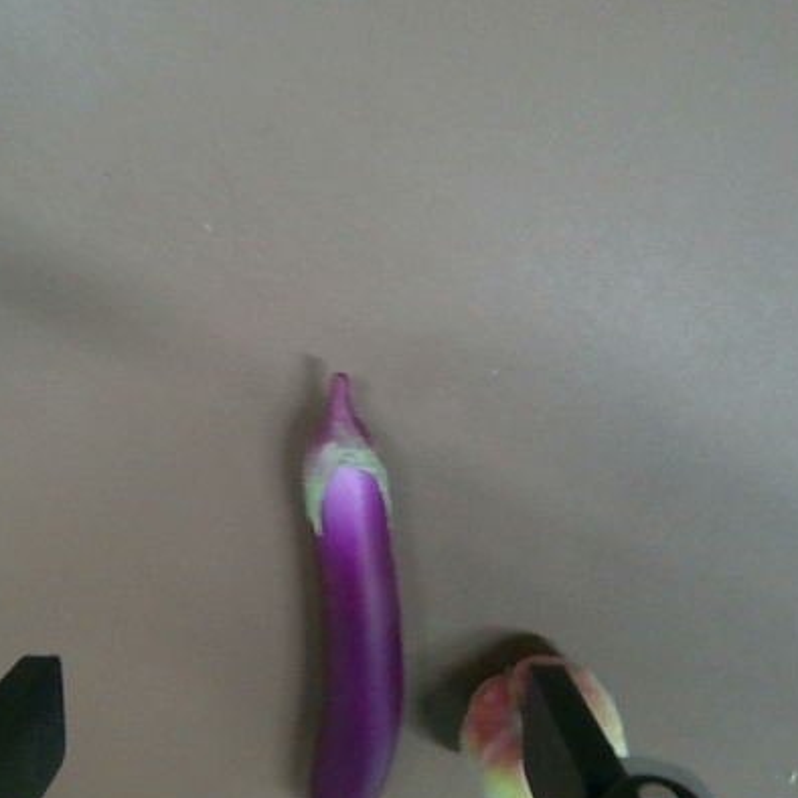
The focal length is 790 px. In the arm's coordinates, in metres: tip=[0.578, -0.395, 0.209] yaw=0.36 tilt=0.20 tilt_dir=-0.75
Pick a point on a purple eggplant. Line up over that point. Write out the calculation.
Purple eggplant: at (349, 505)
Going straight down, the gripper lands at: (281, 425)
Gap right in the picture ≈ 0.028 m
Gap up in the picture ≈ -0.030 m
Picture right, in the arm's axes = (cos(yaw), sin(yaw)) = (cos(0.36), sin(0.36)) = (0.936, 0.352)
Picture up, in the arm's axes = (-sin(yaw), cos(yaw)) = (-0.352, 0.936)
Move = gap right × picture right + gap up × picture up = 0.028 × (0.936, 0.352) + (-0.030) × (-0.352, 0.936) = (0.037, -0.018) m
New position = tip + move = (0.578, -0.395) + (0.037, -0.018) = (0.615, -0.413) m
Distance to move = √(0.037² + (-0.018)²) = 0.041 m
Lined up before moving (within 0.02 m)? 0.041 ≥ 0.02, so no
